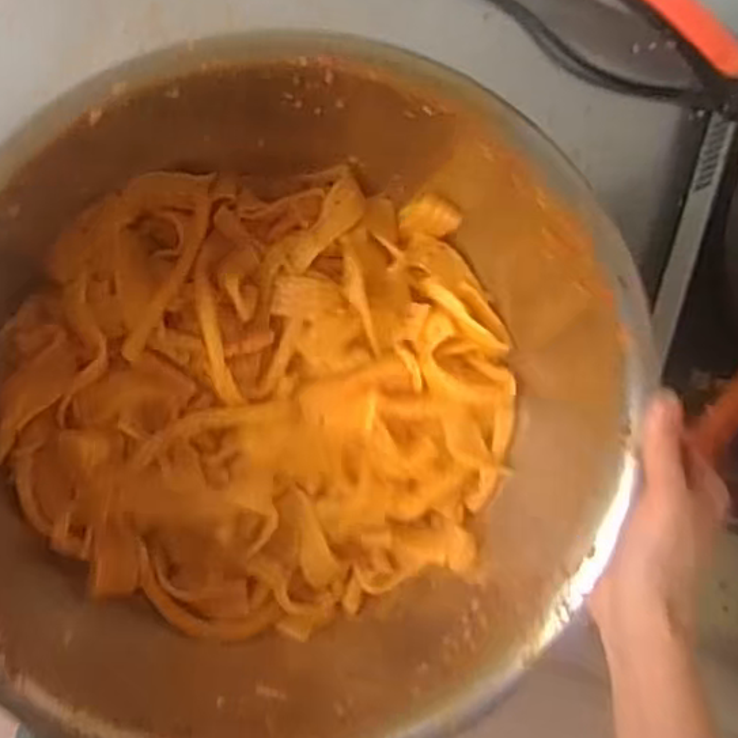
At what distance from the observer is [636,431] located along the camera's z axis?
480 mm

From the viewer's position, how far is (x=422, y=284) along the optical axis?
56.2cm

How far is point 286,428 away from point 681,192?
1.452 ft

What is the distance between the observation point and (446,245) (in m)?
0.563

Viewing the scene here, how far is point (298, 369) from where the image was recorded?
54.7 centimetres

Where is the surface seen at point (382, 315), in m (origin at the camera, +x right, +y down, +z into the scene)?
(0.006, -0.035, 0.549)

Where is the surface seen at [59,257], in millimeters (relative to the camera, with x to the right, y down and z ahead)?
(-186, -67, 497)

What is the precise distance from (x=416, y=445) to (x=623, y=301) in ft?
0.544

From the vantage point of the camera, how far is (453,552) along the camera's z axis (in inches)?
22.60

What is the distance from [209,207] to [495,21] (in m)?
0.367

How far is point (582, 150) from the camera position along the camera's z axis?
787 millimetres

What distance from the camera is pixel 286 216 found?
1.793 feet

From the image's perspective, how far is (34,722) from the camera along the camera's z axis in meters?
0.432

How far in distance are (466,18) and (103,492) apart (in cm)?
50.9

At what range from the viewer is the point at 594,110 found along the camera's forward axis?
0.776 metres

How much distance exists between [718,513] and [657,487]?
0.117 ft

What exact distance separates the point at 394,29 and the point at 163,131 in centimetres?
31.5

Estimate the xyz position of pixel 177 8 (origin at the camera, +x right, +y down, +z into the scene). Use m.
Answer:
(-0.162, -0.304, 0.696)
